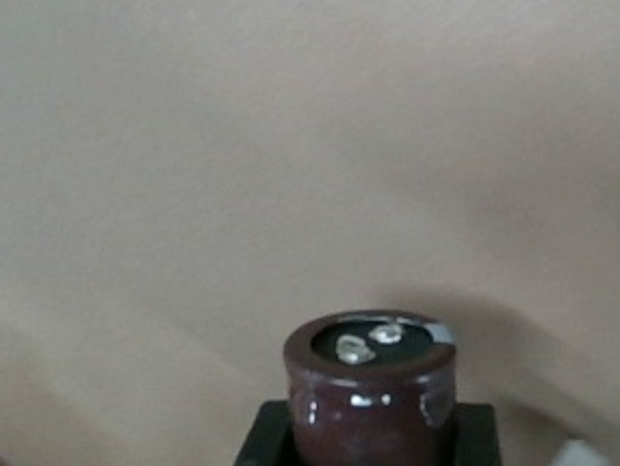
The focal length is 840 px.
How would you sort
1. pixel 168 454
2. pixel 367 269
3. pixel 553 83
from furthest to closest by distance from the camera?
pixel 168 454
pixel 367 269
pixel 553 83

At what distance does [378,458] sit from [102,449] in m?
0.106

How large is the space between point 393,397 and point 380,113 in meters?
0.068

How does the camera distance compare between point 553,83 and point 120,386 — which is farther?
point 120,386

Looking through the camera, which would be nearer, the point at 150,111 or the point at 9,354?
the point at 150,111

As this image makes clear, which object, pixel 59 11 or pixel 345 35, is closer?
pixel 345 35

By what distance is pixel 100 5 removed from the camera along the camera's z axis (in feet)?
0.639

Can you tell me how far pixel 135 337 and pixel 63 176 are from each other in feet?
0.137

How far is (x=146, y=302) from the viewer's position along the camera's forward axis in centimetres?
20.7

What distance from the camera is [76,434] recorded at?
0.223 meters

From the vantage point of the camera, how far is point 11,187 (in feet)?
0.701

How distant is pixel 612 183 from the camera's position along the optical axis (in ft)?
0.536

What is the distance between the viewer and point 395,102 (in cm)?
17.6

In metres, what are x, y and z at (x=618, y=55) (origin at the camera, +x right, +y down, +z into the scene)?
(0.061, -0.035, 0.157)

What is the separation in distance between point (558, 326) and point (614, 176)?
1.34 inches

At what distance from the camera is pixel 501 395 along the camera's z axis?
181 mm

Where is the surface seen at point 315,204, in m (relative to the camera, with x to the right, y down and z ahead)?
(0.002, -0.006, 0.187)

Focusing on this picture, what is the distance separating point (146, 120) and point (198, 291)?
0.041 meters

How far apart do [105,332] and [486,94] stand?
0.358 feet

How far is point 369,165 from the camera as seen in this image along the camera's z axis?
0.181 m

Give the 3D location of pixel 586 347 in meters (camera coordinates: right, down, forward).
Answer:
(0.058, 0.024, 0.173)

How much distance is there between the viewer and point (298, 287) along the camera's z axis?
19.3 centimetres

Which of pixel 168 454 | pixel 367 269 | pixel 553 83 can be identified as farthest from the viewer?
pixel 168 454
